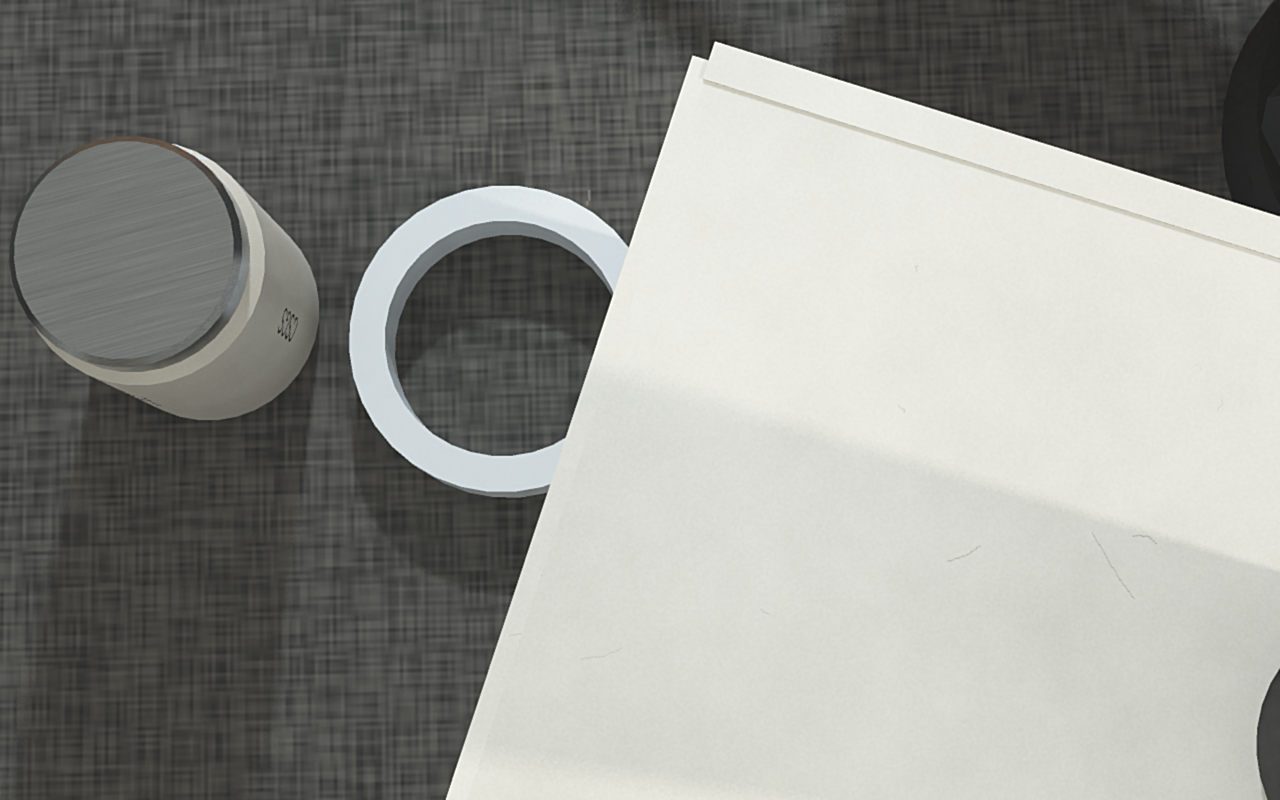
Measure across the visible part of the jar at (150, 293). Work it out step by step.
Actual size: about 6.9 cm
Opposite edges: (77, 367), (249, 195)
Apparent size = sqrt((249 - 77)^2 + (367 - 195)^2) = 243 px
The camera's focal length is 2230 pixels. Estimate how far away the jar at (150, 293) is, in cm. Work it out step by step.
Depth = focal length * actual size / apparent size = 2230 * 6.9 / 243 = 63.3 cm
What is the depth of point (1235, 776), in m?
0.44
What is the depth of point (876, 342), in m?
0.45
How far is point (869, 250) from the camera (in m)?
0.45
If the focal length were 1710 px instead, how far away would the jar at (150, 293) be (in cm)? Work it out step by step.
Depth = focal length * actual size / apparent size = 1710 * 6.9 / 243 = 48.6 cm
